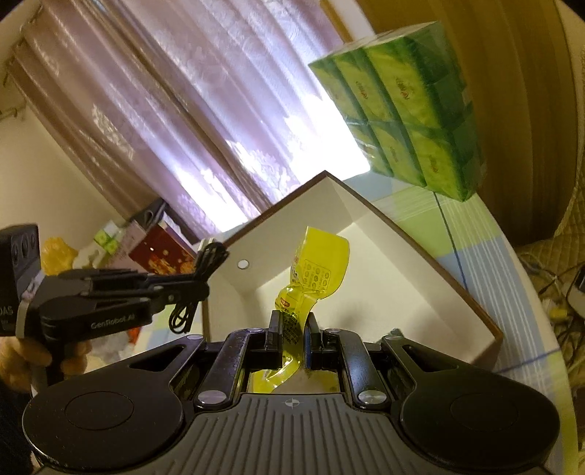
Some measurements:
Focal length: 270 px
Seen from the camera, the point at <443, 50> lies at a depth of 9.0 inches.
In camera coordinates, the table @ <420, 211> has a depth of 15.9 inches.
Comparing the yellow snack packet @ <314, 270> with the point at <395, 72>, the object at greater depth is the point at <395, 72>.
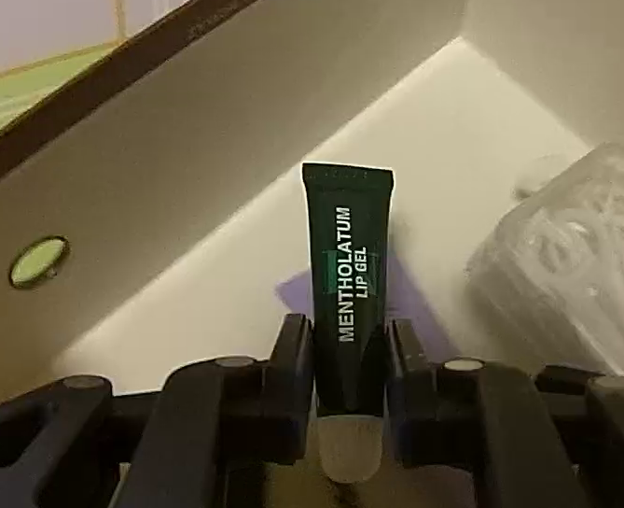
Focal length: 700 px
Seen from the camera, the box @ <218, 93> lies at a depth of 7.2 inches.
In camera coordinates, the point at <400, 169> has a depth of 10.5 inches.
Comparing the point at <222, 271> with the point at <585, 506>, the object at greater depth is the point at <222, 271>.
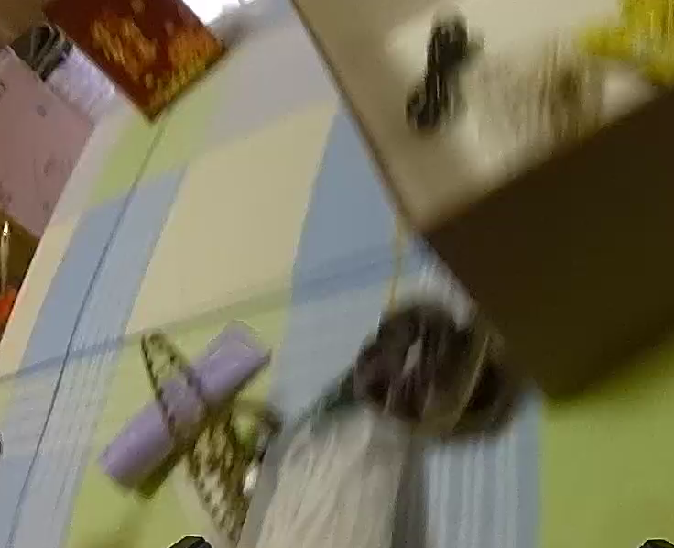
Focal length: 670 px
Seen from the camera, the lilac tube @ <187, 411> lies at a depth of 14.2 inches.
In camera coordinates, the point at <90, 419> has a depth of 17.3 inches.
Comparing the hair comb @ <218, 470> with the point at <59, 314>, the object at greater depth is the point at <59, 314>.
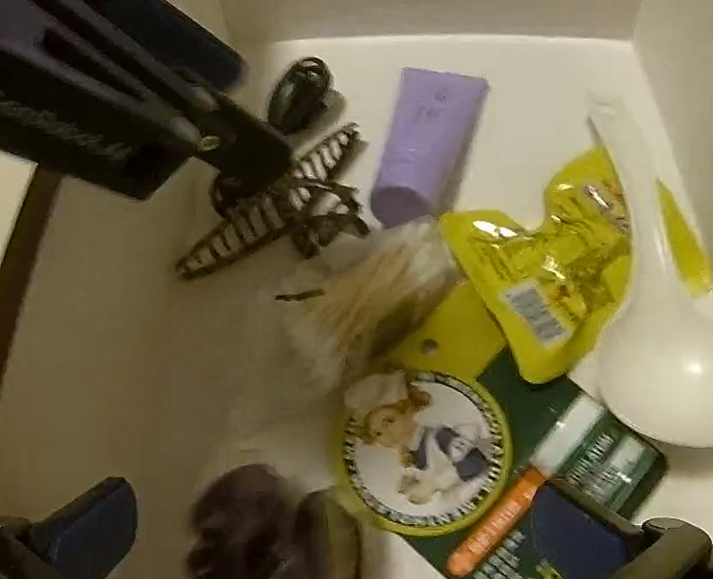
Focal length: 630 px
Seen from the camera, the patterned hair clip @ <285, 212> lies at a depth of 11.0 inches.
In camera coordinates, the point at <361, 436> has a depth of 9.1 inches.
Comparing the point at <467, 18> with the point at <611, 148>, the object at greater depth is the point at <467, 18>.
